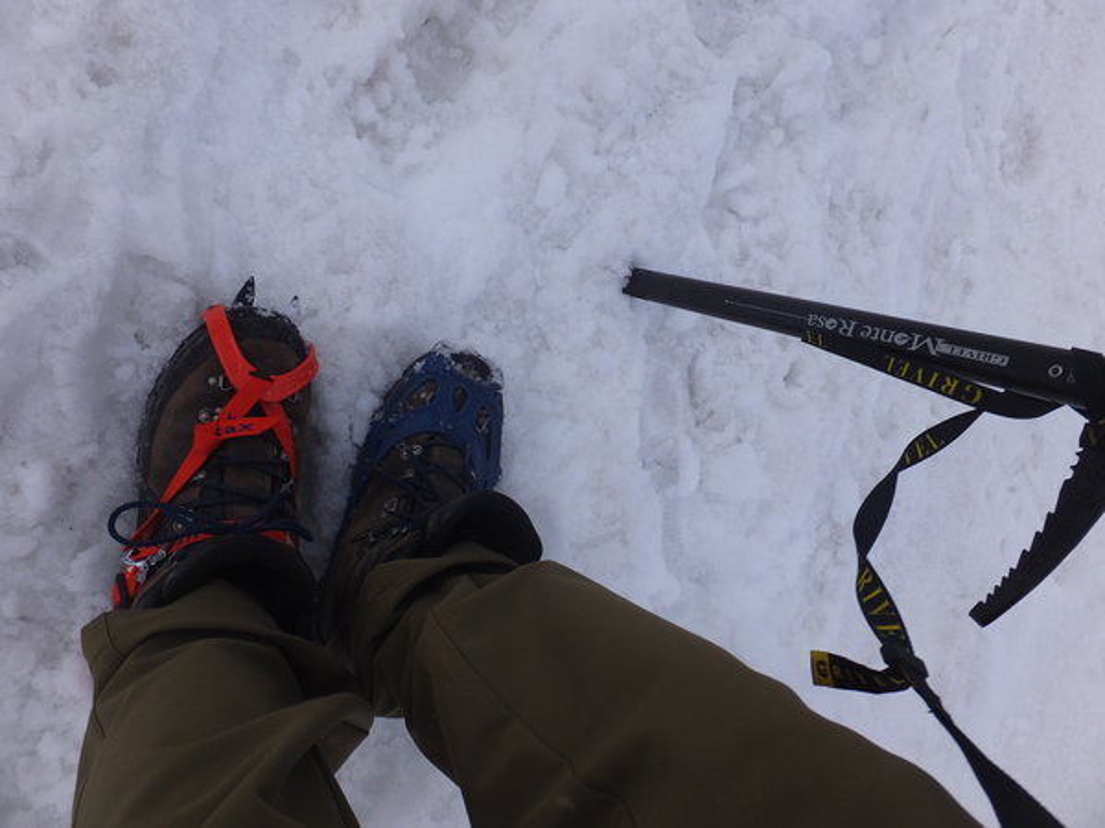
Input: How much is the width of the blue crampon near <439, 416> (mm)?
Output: 108
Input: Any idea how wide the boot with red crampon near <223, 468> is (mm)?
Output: 112
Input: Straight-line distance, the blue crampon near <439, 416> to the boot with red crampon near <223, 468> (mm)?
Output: 161
